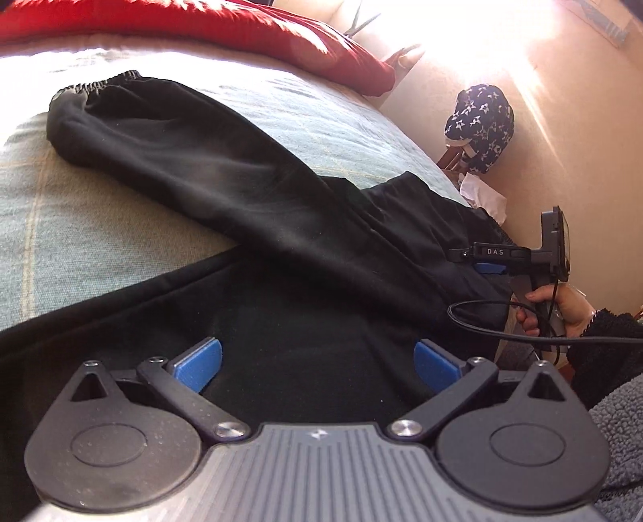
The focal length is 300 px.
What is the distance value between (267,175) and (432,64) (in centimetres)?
199.1

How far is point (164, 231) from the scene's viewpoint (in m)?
0.180

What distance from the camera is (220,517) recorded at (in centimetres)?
3.7

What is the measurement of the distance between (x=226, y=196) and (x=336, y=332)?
0.130 meters

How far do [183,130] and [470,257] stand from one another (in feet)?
1.245

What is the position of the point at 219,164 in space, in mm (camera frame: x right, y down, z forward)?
(-86, -92, 236)

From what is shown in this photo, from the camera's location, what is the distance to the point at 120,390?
2.78 inches

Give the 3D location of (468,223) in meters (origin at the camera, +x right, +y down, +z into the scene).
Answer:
(0.295, -0.093, 0.536)

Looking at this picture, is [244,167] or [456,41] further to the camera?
[456,41]

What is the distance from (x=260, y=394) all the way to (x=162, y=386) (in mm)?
80

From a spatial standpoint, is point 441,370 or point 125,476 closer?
point 125,476

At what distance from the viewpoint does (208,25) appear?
441mm

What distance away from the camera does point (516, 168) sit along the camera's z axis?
52.76 inches

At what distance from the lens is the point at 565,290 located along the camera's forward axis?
29.1 cm

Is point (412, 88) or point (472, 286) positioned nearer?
point (472, 286)

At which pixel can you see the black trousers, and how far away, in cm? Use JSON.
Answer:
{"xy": [249, 201], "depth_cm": 22.9}

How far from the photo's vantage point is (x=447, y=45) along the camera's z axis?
1430 millimetres

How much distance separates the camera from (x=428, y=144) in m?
1.685
